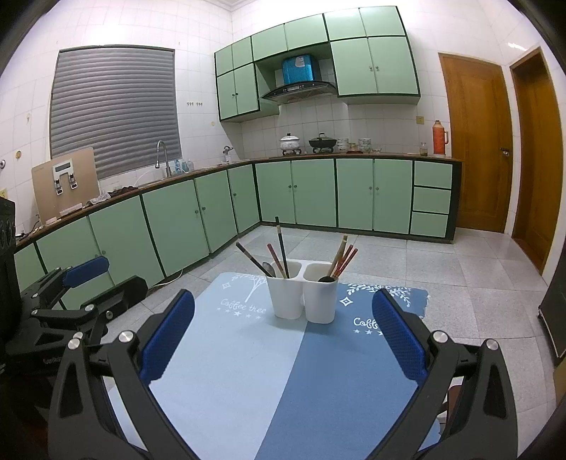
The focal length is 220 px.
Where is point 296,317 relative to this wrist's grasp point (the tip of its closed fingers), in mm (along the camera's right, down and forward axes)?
(29, 161, 341)

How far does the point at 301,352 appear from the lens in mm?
378

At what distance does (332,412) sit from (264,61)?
9.170 feet

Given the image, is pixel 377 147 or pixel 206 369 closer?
pixel 206 369

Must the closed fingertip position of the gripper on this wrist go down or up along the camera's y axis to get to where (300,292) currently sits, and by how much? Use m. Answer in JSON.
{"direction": "down", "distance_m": 0.091}

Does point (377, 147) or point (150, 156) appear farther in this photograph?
point (377, 147)

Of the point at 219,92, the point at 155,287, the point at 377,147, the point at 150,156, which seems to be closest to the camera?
the point at 155,287

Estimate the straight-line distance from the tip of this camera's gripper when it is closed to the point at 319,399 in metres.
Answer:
0.29

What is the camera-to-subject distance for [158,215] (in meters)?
1.42

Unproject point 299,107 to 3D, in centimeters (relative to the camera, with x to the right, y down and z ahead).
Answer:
(19.3, -152.0, 235.4)

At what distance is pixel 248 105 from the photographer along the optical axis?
7.171 feet

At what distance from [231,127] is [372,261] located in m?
2.42

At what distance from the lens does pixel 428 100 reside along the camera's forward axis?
1.60 metres

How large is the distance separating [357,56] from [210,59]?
6.147 ft

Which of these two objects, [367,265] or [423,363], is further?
[367,265]

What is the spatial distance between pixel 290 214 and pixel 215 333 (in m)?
1.99

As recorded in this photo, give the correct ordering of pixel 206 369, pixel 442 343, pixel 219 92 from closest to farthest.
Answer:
pixel 442 343
pixel 206 369
pixel 219 92

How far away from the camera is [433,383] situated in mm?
45

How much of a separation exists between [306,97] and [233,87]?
90.2cm

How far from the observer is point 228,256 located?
1.92 m

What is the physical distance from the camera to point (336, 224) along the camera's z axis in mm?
2155

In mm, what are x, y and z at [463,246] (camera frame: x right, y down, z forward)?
(1714, 143, 1530)

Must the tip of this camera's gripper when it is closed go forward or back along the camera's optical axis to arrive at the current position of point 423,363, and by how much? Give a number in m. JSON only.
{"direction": "back", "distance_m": 0.068}

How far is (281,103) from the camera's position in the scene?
2352 millimetres

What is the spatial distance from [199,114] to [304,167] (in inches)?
56.16

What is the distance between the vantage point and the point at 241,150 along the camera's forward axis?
289.2 centimetres

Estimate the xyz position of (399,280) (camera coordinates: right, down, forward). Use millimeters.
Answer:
(784, 337, 1298)
